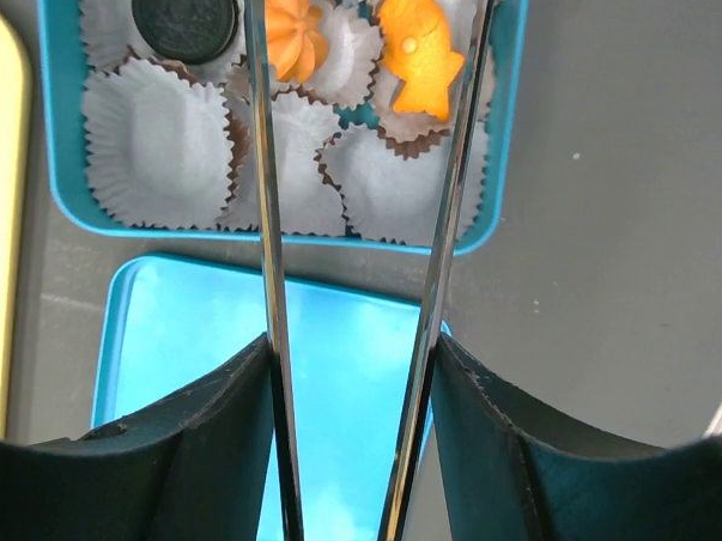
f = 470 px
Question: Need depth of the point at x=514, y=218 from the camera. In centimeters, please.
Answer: 25.9 cm

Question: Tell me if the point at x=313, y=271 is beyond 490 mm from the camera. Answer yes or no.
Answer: no

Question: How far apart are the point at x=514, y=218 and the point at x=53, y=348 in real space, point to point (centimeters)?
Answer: 26.5 cm

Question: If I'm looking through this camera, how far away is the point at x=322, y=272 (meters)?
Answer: 0.259 m

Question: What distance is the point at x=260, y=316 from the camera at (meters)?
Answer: 0.261 m

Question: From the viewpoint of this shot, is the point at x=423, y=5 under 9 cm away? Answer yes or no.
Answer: no

